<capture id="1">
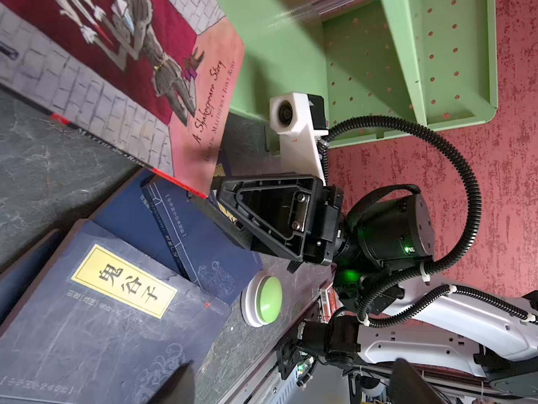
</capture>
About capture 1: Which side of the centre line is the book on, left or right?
left
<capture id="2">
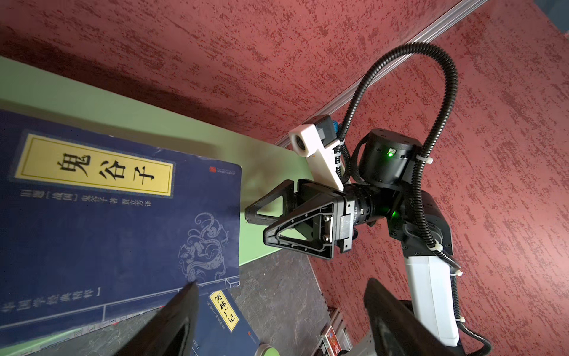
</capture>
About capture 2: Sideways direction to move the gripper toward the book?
left
